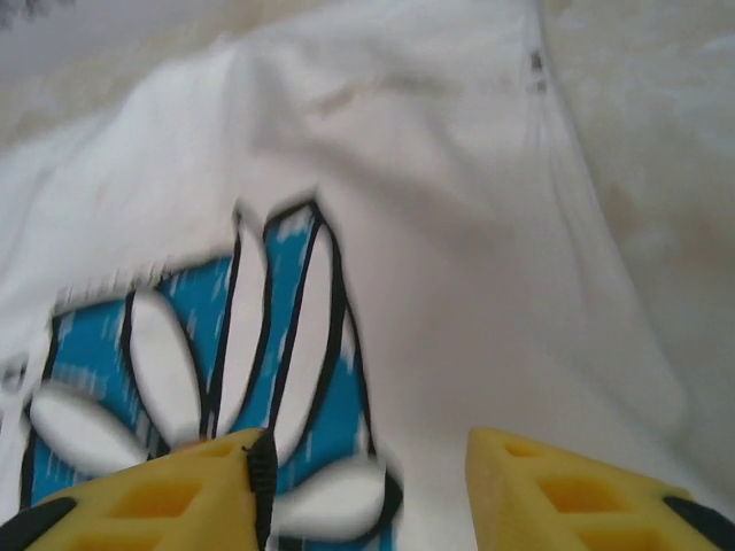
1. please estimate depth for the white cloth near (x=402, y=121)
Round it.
Approximately 22cm.
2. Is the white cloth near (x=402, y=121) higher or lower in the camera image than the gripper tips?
Higher.
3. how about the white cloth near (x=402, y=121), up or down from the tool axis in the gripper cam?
Up.
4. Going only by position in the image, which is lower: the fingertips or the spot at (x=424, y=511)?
The spot at (x=424, y=511).
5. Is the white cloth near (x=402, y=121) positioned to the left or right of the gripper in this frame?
Right.
